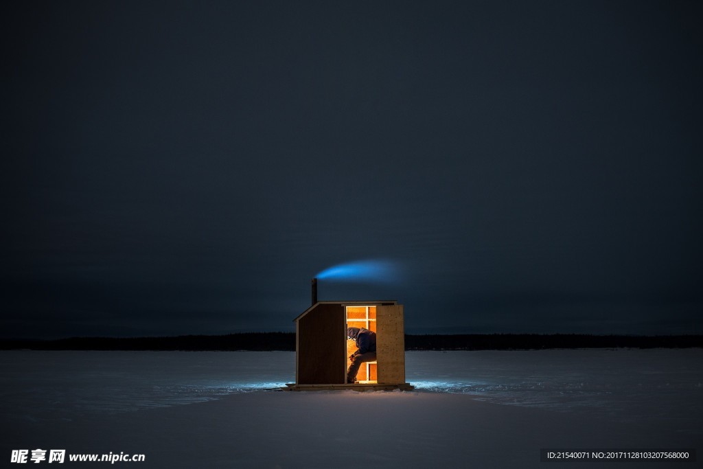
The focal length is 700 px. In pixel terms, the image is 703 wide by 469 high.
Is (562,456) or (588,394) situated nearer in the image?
(562,456)

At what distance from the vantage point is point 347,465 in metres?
10.0

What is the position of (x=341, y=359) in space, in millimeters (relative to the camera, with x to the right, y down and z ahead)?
(-324, 4064, 22812)

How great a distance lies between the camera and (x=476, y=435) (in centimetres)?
1289

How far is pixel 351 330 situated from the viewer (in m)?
24.5

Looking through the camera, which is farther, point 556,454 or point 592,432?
point 592,432

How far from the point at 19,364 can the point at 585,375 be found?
3679cm

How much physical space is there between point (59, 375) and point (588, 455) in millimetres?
28941

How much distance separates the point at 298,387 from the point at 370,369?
140 inches

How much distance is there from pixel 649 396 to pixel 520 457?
39.0 feet

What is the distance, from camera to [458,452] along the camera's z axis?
11172mm

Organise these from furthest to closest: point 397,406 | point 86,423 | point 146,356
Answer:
point 146,356 > point 397,406 > point 86,423

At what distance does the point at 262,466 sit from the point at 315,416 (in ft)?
18.9

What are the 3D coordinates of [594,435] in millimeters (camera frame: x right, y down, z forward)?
(4462, 3688, 12859)

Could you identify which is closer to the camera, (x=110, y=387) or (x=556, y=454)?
(x=556, y=454)

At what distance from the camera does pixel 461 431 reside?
44.0 ft

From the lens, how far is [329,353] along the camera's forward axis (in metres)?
22.9

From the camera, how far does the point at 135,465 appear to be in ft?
33.5

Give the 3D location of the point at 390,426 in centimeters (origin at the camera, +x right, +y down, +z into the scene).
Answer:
(79, 384, 1405)

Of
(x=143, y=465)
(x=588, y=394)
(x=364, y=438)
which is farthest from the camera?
(x=588, y=394)

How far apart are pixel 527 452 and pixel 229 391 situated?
1413 cm

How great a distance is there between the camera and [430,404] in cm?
1823

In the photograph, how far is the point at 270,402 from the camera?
1911 centimetres
